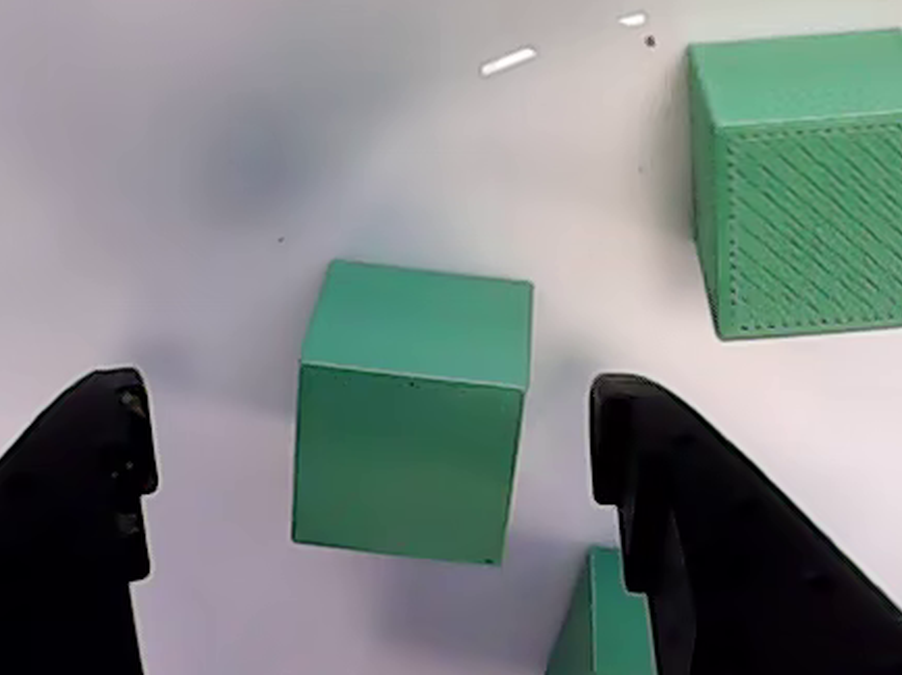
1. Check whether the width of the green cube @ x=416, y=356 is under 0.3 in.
No.
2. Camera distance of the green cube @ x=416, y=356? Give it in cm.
About 10 cm.
